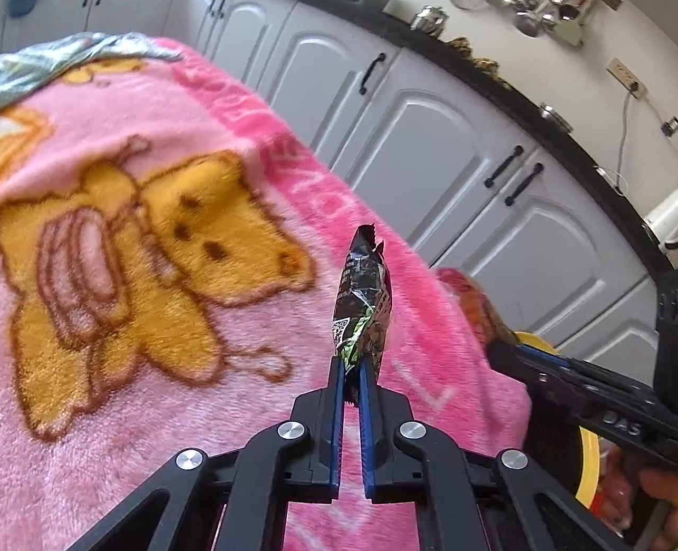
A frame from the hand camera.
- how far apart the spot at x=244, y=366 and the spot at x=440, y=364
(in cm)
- Around 13 centimetres.
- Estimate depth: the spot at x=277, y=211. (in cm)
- The spot at x=277, y=211 sits about 24 centimetres away.
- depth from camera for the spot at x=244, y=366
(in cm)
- That's 16 centimetres.
